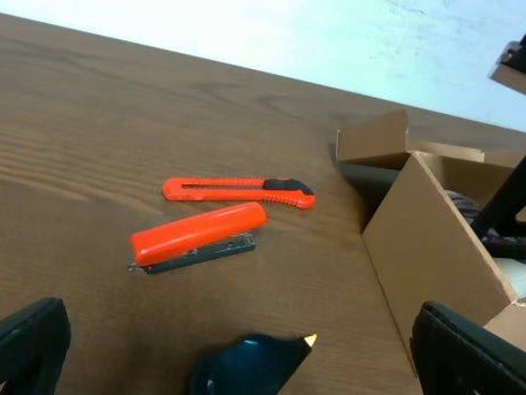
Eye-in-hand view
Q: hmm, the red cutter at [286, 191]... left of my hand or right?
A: Right.
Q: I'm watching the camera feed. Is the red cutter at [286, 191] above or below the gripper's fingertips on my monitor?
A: Above.
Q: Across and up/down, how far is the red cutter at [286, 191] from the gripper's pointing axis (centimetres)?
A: Right by 4.5 cm / down by 9.0 cm.
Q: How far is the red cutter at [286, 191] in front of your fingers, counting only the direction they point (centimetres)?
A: Around 25.3 cm.
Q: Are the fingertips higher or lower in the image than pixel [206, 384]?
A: Higher.
